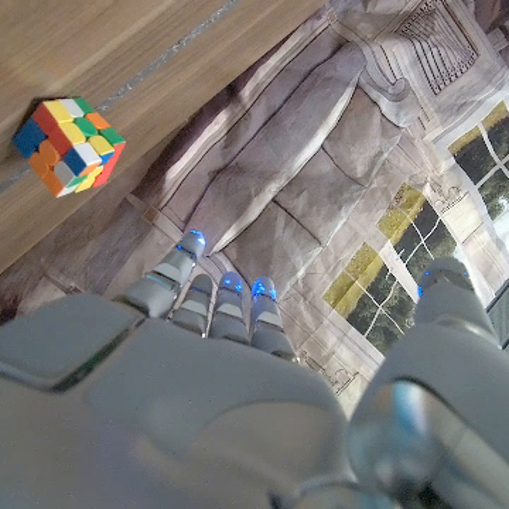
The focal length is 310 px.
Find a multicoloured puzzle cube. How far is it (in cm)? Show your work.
Position in the image: (69, 143)
Opposite edges: (40, 175), (99, 116)
Size in the image = √((99 - 40)² + (175 - 116)²) = 83 px
Real size ≈ 7.2 cm
Distance from the camera = focal length · real size / size in the image = 310 · 7.2 / 83 = 26.9 cm
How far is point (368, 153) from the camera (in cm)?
76.3
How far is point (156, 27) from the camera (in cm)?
29.7
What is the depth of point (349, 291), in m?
0.690
